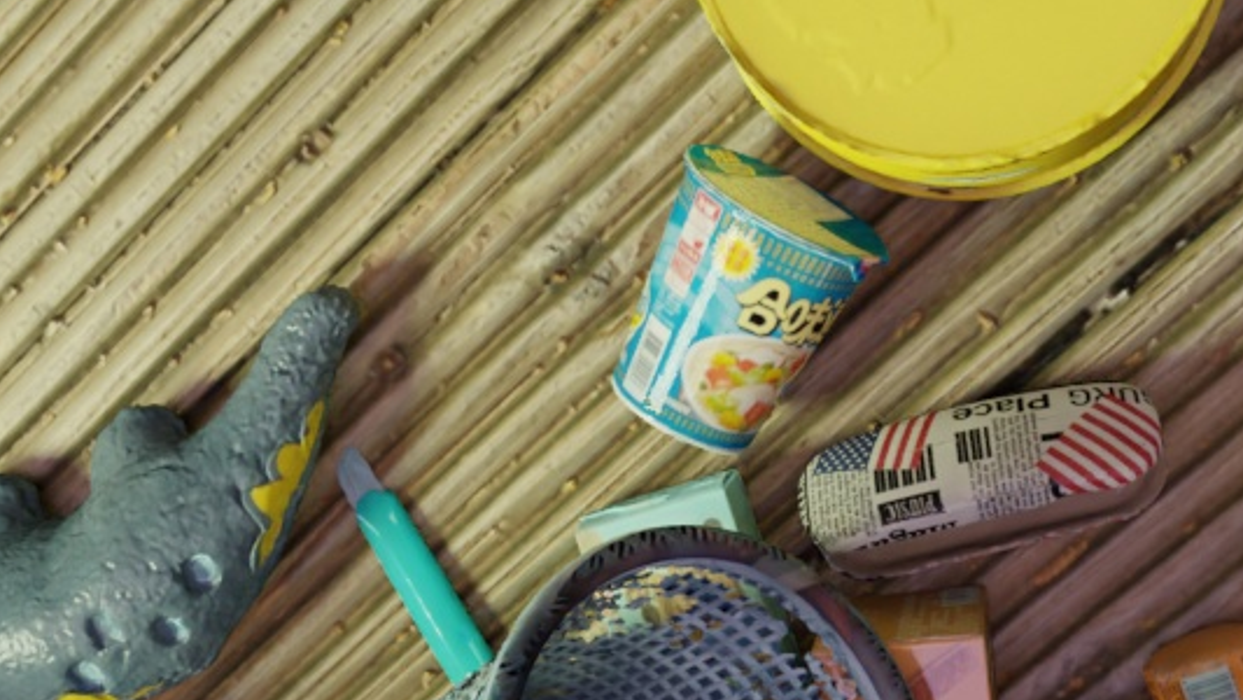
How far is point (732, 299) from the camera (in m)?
0.89
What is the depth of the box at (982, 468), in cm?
94.7
